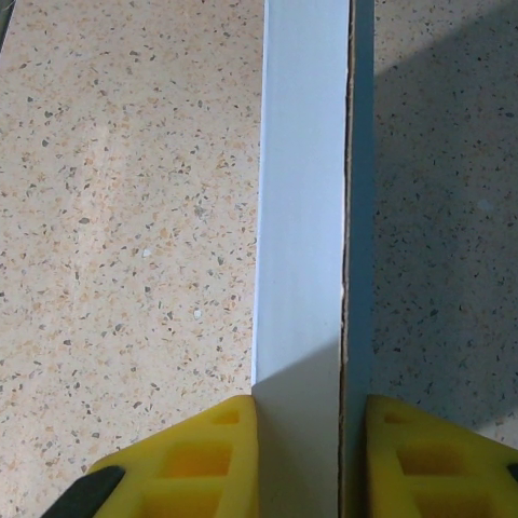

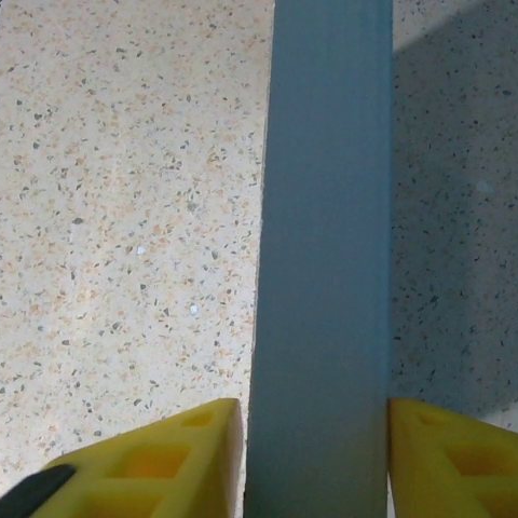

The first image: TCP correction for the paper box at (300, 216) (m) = 0.003 to the left, 0.041 up
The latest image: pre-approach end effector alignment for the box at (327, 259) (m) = 0.003 to the right, 0.033 up
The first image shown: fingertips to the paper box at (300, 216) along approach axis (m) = 0.017
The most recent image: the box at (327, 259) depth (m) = 0.089
